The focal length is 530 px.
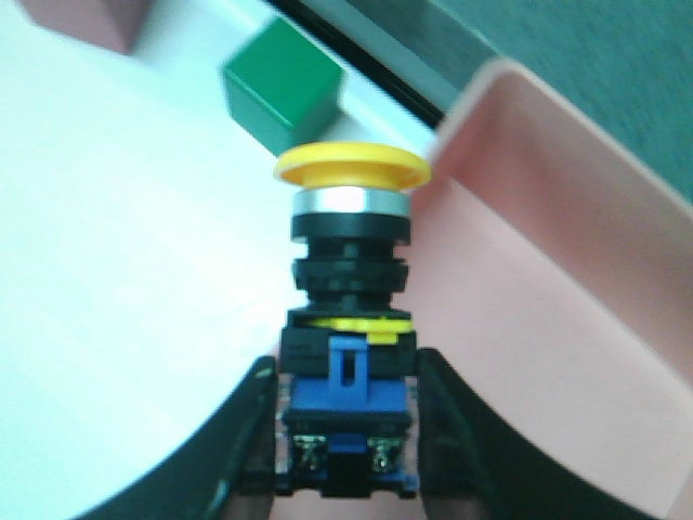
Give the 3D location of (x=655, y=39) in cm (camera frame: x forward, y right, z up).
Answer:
(27.1, 15.5, 10.6)

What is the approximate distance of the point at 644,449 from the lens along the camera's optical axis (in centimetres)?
31.1

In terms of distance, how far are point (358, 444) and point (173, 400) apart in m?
0.200

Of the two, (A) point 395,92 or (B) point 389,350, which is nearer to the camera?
(B) point 389,350

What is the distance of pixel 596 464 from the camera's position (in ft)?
0.994

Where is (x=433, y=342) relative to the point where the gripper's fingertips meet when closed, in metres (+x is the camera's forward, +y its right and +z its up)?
(0.184, 0.046, -0.022)

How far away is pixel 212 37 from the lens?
1.083 ft

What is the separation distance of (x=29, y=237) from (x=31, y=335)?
0.051 m

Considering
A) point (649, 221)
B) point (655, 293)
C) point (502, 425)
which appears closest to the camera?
point (502, 425)

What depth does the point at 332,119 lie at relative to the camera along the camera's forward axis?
31.9cm

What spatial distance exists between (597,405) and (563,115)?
0.175 m

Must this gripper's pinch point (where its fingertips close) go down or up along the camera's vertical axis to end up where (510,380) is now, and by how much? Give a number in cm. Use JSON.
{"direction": "down", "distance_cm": 4.4}

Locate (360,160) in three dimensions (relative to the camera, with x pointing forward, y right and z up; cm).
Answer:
(10.7, 0.2, 1.8)

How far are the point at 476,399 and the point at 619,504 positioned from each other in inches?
1.22

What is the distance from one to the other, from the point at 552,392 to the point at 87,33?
335mm

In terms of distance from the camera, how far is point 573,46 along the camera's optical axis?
0.849ft

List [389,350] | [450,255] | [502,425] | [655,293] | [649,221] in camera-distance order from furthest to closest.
[450,255] → [655,293] → [649,221] → [389,350] → [502,425]

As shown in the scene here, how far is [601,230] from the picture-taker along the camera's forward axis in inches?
10.27

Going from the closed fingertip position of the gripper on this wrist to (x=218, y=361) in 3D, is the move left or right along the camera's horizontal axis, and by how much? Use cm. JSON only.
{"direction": "left", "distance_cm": 7.1}

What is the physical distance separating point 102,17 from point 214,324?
17.6 cm

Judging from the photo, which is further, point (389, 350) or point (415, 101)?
point (415, 101)

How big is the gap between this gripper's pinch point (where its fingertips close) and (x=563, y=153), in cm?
17.6

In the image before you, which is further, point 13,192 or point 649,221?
point 13,192

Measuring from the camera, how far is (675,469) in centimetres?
31.1

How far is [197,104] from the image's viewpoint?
0.317 m

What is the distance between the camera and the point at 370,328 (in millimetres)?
104

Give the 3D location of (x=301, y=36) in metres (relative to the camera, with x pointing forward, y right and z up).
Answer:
(0.285, -0.026, 0.113)
